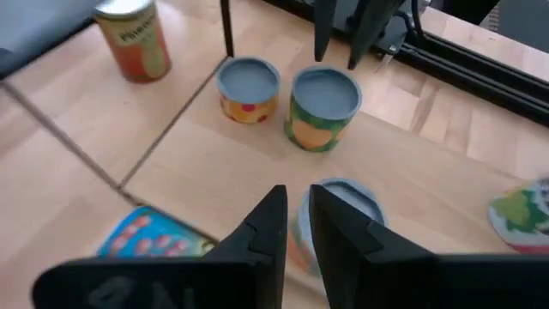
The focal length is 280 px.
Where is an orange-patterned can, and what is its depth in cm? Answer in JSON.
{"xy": [126, 17], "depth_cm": 28.3}
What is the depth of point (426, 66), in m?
0.426
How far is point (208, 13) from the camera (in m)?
0.444
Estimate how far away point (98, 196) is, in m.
0.283
